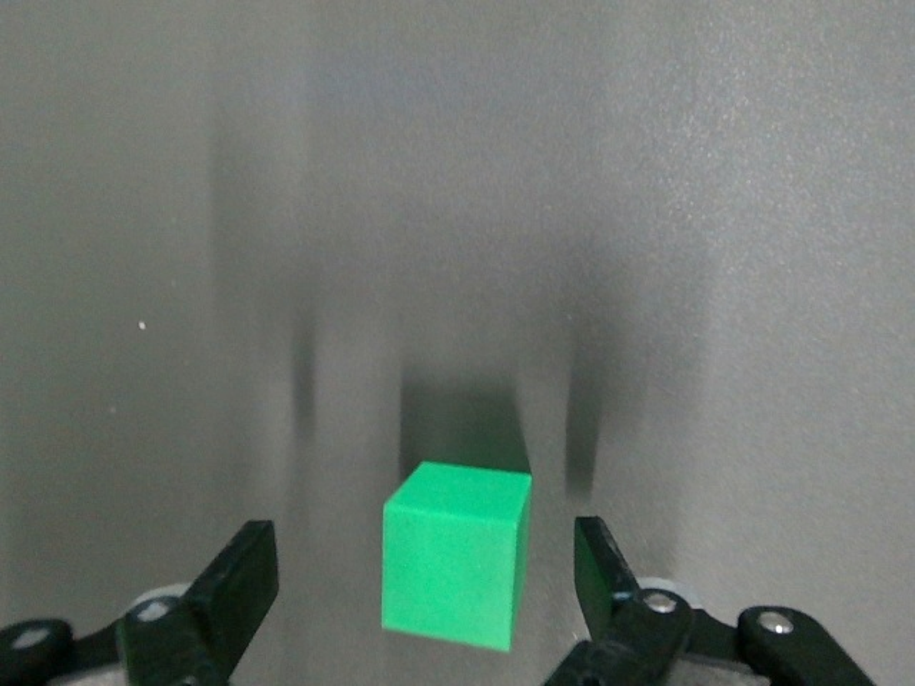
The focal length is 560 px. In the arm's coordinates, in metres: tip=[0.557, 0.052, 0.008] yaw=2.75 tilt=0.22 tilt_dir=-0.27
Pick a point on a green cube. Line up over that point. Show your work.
Green cube: at (453, 553)
Spot straight below the gripper: (427, 558)
Error right in the image ≈ 0.014 m
Error up in the image ≈ 0.014 m
Image right, in the arm's axes = (cos(yaw), sin(yaw)) = (cos(2.75), sin(2.75)) = (-0.924, 0.382)
Image up, in the arm's axes = (-sin(yaw), cos(yaw)) = (-0.382, -0.924)
Move = error right × image right + error up × image up = 0.014 × (-0.924, 0.382) + 0.014 × (-0.382, -0.924) = (-0.018, -0.008) m
Goal = tip + move = (0.557, 0.052) + (-0.018, -0.008) = (0.539, 0.044) m
Length of the move = √((-0.018)² + (-0.008)²) = 0.01970 m
Already lined up (within 0.02 m)? 0.01970 < 0.02, so yes
